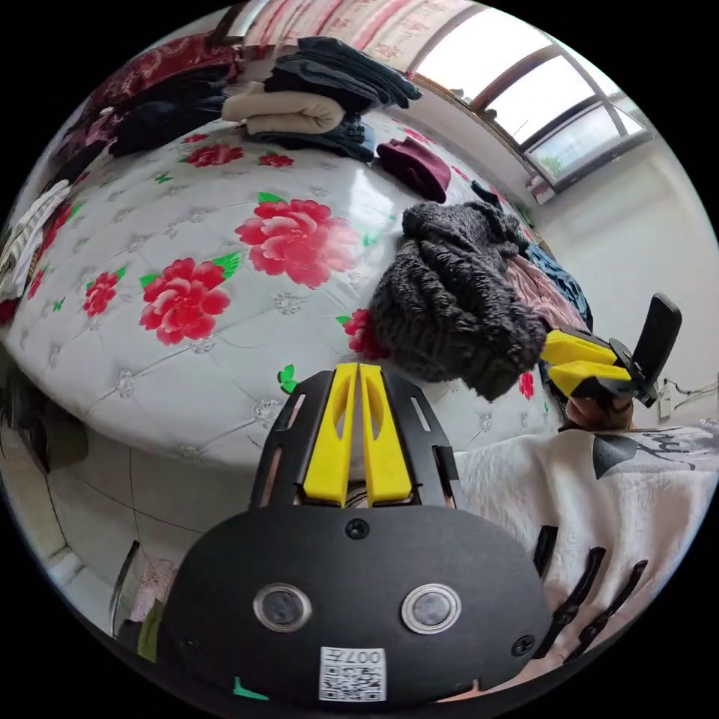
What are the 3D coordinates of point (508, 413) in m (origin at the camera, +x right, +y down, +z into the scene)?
(0.377, 0.123, 0.455)

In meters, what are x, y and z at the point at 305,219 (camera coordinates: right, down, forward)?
(-0.107, -0.277, 0.339)

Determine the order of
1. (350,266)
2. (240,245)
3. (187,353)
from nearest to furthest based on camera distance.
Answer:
(187,353)
(240,245)
(350,266)

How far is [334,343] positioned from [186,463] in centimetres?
25.4

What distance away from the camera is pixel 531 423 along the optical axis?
19.74 inches

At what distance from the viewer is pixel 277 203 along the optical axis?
0.325 meters

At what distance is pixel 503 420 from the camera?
436mm

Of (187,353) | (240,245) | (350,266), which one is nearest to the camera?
(187,353)

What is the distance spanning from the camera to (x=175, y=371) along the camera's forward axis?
0.658 feet

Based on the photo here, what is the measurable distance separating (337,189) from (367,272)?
27.0cm

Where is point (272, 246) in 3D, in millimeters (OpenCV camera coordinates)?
(-145, -194, 298)

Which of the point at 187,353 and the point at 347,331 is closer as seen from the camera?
the point at 187,353

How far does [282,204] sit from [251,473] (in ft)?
1.514

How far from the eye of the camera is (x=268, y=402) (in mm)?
244

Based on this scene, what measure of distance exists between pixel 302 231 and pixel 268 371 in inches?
10.33

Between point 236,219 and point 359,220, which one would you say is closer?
point 236,219

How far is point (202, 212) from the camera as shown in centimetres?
25.7

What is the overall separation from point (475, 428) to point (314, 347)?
1.142ft

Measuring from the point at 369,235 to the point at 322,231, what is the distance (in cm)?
10.4

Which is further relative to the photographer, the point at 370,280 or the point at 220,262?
the point at 370,280

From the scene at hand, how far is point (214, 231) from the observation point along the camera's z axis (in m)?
0.260

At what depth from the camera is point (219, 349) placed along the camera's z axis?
0.760 feet

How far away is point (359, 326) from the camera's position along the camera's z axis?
1.068 ft
